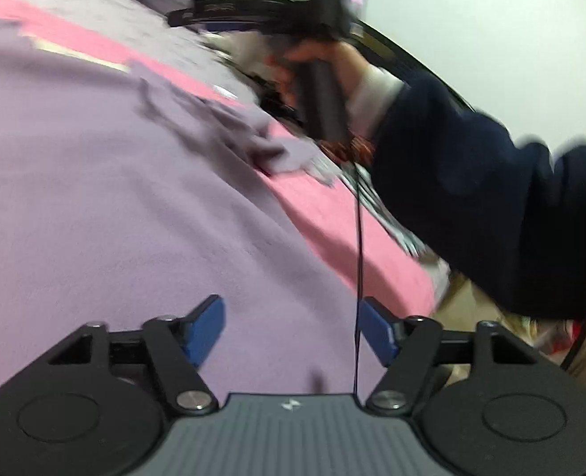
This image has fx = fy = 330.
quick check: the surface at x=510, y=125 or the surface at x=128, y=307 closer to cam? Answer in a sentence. Of the surface at x=510, y=125 and the surface at x=128, y=307, the camera is closer to the surface at x=128, y=307.
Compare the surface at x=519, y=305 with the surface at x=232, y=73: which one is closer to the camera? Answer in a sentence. Between the surface at x=519, y=305 and the surface at x=232, y=73, the one closer to the camera is the surface at x=519, y=305.
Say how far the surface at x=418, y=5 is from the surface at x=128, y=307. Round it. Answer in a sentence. The real-world distance between the surface at x=418, y=5 and the surface at x=128, y=307 is approximately 73 inches.
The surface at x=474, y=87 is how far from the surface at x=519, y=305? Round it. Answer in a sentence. The actual distance between the surface at x=519, y=305 and the surface at x=474, y=87 is close to 53 inches.
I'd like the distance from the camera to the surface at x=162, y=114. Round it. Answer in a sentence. As far as I can tell, the surface at x=162, y=114 is 12 inches from the camera.
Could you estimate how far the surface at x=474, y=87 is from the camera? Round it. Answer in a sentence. The surface at x=474, y=87 is at a depth of 49 inches.
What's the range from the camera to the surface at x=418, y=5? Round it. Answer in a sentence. The surface at x=418, y=5 sits 52 inches from the camera.
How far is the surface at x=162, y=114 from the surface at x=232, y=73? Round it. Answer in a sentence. distance from the surface at x=162, y=114 to the surface at x=232, y=73 is roughly 26 inches
